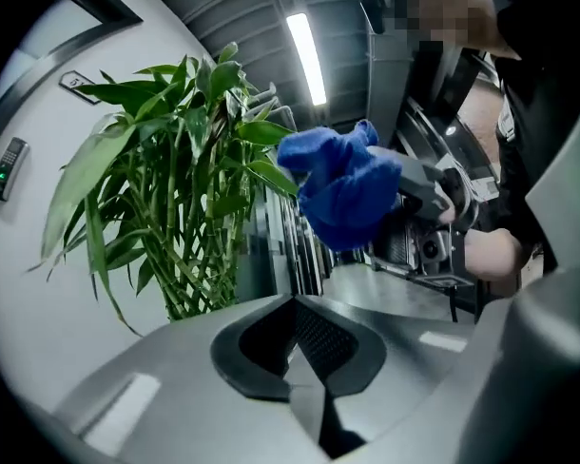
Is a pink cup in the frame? nope
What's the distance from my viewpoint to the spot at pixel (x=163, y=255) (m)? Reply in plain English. I'd estimate 0.234 metres.
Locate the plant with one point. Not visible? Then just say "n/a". (x=167, y=203)
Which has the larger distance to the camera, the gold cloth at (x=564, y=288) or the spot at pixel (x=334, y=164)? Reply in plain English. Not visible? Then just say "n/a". n/a
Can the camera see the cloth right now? yep
